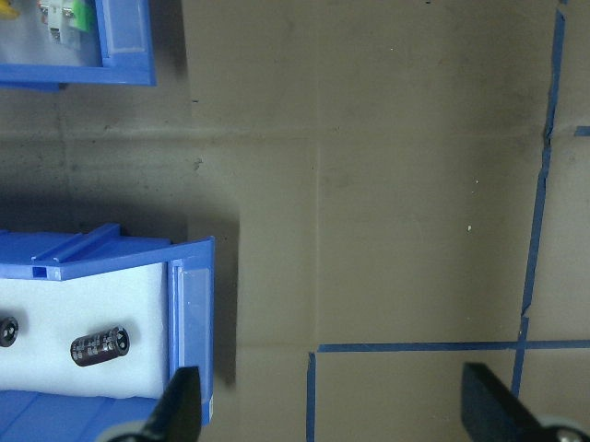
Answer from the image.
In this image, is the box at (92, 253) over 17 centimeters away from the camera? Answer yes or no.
yes
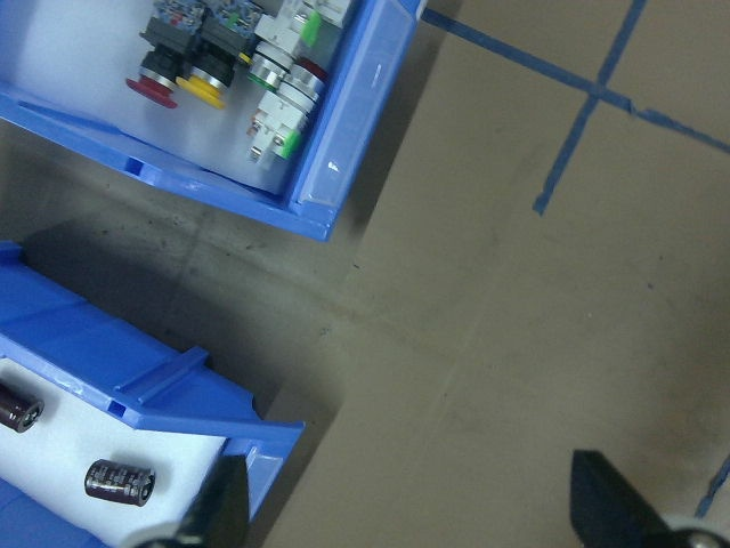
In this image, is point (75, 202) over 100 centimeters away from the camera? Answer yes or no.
no
